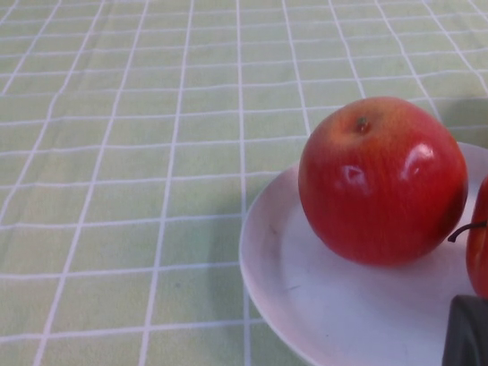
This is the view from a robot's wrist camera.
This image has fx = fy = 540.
If a crop mistakenly cut the apple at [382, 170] out of the photo, which half was removed, right or left?
Right
Is a rightward sweep from the image centre the one that risks meeting the apple?
Yes
